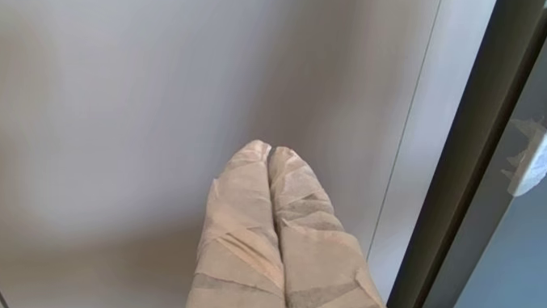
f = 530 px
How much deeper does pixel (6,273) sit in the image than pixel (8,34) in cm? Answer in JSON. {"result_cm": 14.8}
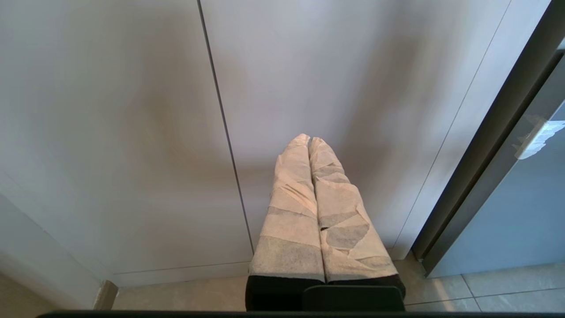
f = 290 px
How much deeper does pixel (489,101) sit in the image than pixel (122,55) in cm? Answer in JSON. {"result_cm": 15.1}
